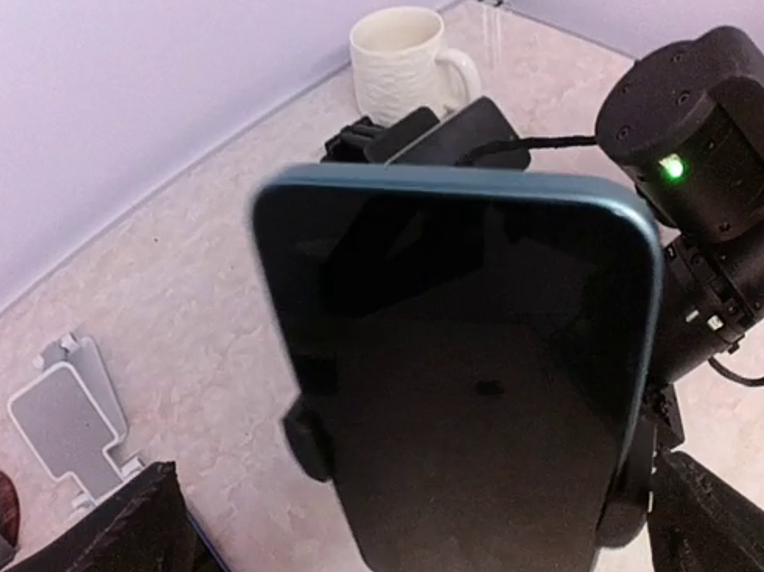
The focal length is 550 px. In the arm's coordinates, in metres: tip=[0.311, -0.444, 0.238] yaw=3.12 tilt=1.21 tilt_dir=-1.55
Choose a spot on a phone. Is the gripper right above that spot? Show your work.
Phone: at (472, 364)
Where the gripper would land: (435, 531)
Gap right in the picture: about 0.012 m
Gap up in the picture: about 0.018 m
Picture right, in the arm's axes = (cos(yaw), sin(yaw)) = (cos(3.12), sin(3.12)) = (-1.000, 0.022)
Picture up, in the arm's axes = (-sin(yaw), cos(yaw)) = (-0.022, -1.000)
Move = gap right * picture right + gap up * picture up = 0.012 * (-1.000, 0.022) + 0.018 * (-0.022, -1.000) = (-0.012, -0.018) m
New position = tip + move = (0.311, -0.444) + (-0.012, -0.018) = (0.299, -0.462) m
Length of the move = sqrt((-0.012)^2 + (-0.018)^2) = 0.022 m
Lined up (within 0.02 m)? 0.022 >= 0.02, so no
